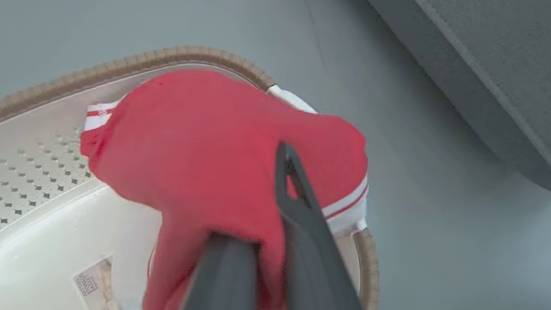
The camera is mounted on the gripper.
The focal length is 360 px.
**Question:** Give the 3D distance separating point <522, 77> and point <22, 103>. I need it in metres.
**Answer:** 0.389 m

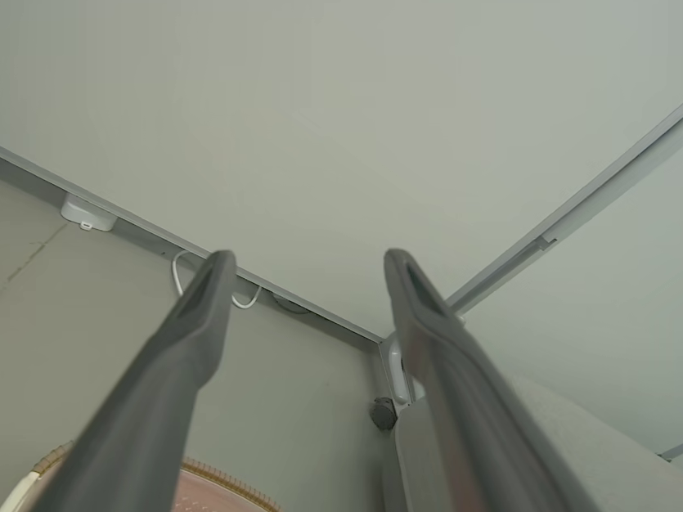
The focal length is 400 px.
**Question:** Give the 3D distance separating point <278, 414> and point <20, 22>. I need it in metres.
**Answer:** 0.740 m

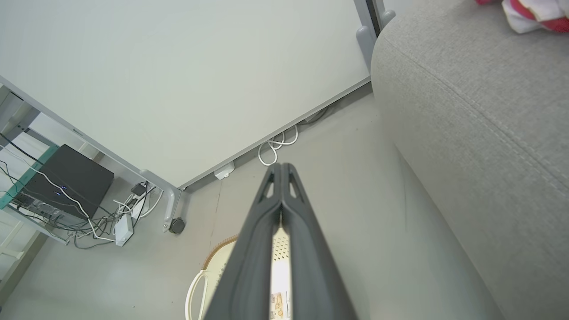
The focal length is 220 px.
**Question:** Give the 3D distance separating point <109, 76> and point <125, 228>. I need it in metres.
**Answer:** 0.862 m

